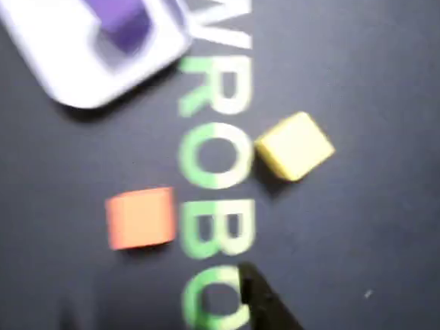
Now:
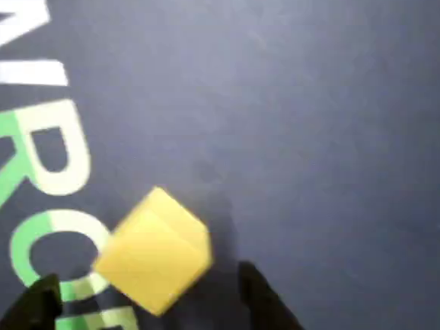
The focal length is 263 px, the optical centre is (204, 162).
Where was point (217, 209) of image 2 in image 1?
hidden
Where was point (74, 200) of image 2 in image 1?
[233, 119]
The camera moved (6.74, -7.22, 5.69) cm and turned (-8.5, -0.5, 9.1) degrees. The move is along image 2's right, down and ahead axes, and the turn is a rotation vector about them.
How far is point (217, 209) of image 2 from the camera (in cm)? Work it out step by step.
Match in image 1: hidden, so can't triangulate
Depth by eye ≈ 11.5 cm
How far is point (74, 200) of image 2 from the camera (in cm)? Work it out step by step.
Match in image 1: (233, 119)
Lens distortion: small
With the camera's turn undone = (233, 119) rotated by (8.5, 0.5, -9.1) degrees = (226, 73)
Disparity in x = 226 - 74 = 152 px
Pixels from centre = 226 - 204 = 22 px
Depth = (focal length * move right - pixels from centre * move ahead) / disparity = (263 * 6.74 - 22 * 5.69) / 152 = (1772.62 - 125.18) / 152 = 1647.44 / 152 = 10.8 cm
